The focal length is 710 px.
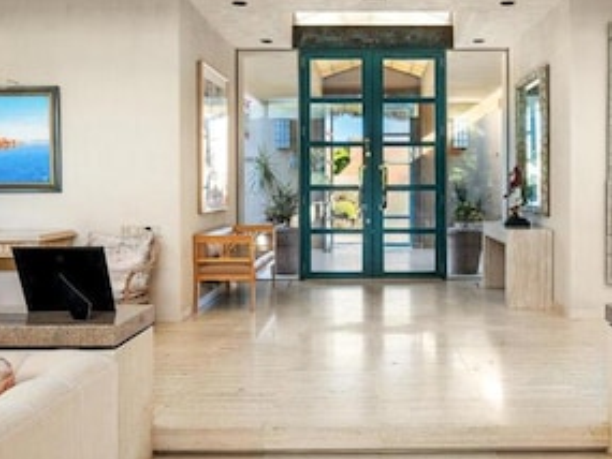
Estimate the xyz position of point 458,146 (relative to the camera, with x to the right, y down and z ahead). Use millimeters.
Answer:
(2035, -1097, 9234)

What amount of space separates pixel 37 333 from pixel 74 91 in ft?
12.4

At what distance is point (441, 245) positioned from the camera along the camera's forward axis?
336 inches

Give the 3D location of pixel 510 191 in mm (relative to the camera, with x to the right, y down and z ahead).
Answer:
(2124, -391, 7179)

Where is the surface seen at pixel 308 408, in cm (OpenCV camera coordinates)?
(2, 90, 361)

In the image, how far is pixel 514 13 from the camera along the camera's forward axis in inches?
263

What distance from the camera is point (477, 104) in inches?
373

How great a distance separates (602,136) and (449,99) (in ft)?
12.7

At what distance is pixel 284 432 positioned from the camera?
3.32m

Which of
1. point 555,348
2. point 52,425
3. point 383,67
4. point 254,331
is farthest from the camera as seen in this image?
point 383,67

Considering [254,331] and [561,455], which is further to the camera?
[254,331]

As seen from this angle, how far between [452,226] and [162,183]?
13.6 ft

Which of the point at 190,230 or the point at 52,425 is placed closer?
the point at 52,425

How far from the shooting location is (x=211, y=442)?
333 centimetres

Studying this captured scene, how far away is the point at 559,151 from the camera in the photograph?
6253mm

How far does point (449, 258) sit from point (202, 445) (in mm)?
6098

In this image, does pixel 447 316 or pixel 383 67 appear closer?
pixel 447 316

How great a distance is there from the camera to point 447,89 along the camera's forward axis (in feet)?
29.5

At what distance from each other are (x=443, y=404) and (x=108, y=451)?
1675mm

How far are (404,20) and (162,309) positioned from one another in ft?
14.7

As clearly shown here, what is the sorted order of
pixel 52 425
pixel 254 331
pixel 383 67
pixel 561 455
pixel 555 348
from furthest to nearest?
pixel 383 67 → pixel 254 331 → pixel 555 348 → pixel 561 455 → pixel 52 425

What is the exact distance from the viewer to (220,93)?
25.4 ft

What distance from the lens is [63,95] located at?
6182 mm
